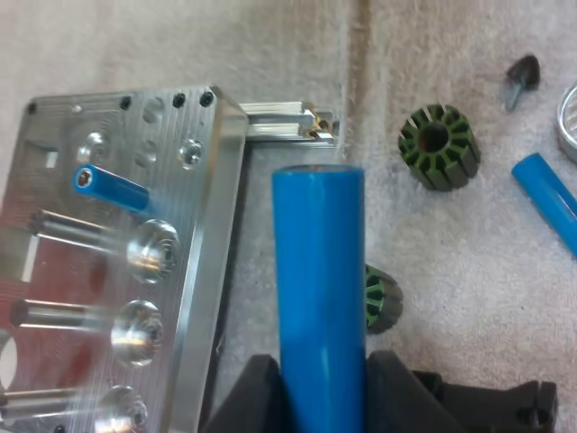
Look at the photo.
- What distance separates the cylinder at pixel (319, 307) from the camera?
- 8.7 cm
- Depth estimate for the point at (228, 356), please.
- 36.8 cm
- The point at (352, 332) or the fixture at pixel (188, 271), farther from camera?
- The fixture at pixel (188, 271)
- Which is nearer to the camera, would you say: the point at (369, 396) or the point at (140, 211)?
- The point at (369, 396)
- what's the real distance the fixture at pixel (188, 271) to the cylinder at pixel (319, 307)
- 25.7 cm
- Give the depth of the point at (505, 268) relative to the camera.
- 30.9 cm
